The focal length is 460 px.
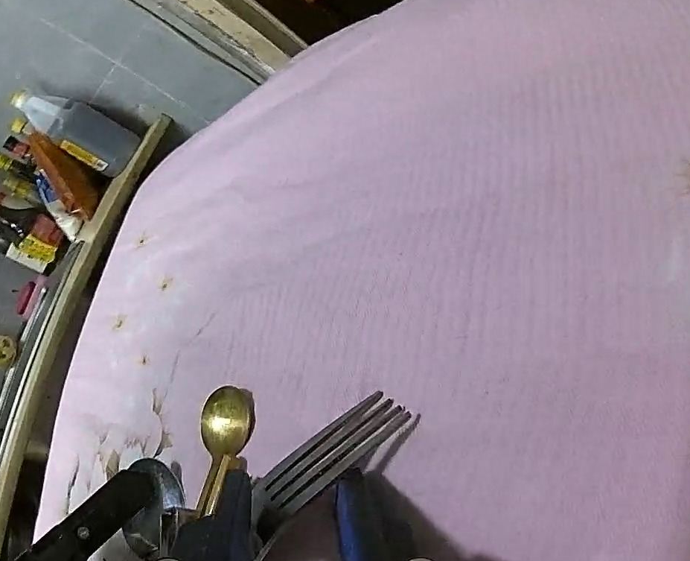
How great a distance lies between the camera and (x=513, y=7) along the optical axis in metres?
0.14

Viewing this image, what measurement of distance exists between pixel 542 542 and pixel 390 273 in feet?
0.26

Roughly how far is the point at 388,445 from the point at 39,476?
773 millimetres

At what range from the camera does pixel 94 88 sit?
653 millimetres

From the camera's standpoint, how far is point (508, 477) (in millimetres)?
75

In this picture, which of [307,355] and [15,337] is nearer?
[307,355]

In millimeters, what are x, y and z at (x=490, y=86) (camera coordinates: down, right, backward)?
(-63, 47, -132)

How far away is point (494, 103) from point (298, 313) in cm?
9.1

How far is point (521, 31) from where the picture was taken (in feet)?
0.44

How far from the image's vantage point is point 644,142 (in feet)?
0.29

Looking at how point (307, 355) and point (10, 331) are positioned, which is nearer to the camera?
point (307, 355)

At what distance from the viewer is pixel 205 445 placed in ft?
0.46

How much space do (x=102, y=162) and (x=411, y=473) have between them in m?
0.76

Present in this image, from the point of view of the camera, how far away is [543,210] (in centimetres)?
10.0

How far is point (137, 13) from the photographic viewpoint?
52.2 cm

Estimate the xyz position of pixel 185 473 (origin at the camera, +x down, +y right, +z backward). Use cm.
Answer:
(6.7, -5.6, -14.5)

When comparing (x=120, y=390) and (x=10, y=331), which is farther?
(x=10, y=331)

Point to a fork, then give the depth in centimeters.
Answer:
[328,454], 9.8 centimeters
